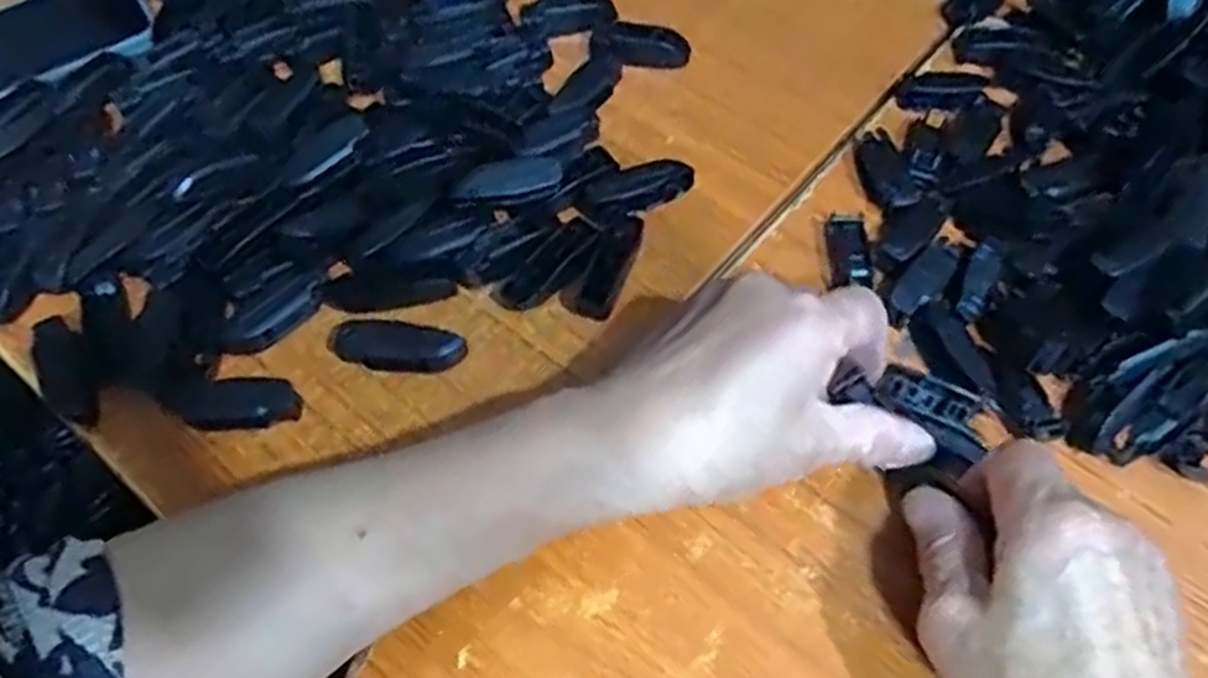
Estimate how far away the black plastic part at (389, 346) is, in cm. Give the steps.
Endpoints: (329, 340), (468, 351)
Real size: about 6.1 cm
Size in pixels = sqrt((468 - 329)^2 + (351 - 340)^2) = 139 px
Focal length: about 890 px
Distance = focal length * real size / size in pixels = 890 * 6.1 / 139 = 39.1 cm
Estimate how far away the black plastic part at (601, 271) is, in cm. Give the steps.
Endpoints: (635, 216), (579, 316)
Real size: about 5.4 cm
Size in pixels = sqrt((635 - 579)^2 + (316 - 216)^2) = 115 px
Distance = focal length * real size / size in pixels = 890 * 5.4 / 115 = 41.8 cm
